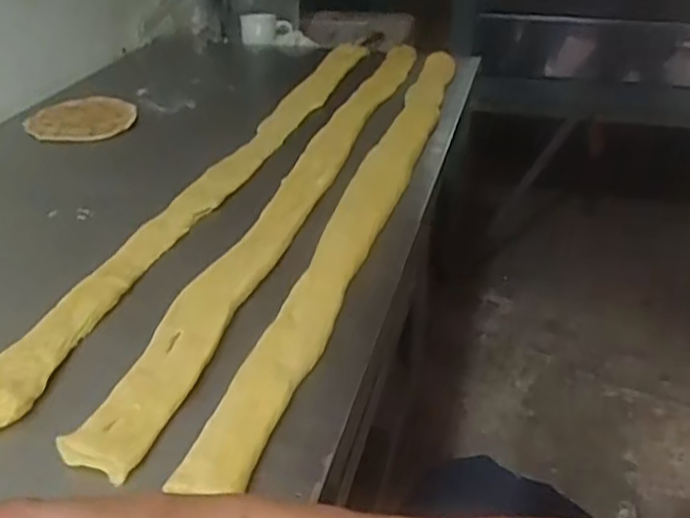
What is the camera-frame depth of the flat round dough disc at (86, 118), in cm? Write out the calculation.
Edge pixels: (24, 130), (137, 110)
Real span across the line of sight ≈ 14.8 cm
Apparent span = sqrt((137 - 24)^2 + (130 - 110)^2) = 115 px
Focal length ≈ 690 px
Distance = focal length * real span / apparent span = 690 * 14.8 / 115 = 88.8 cm
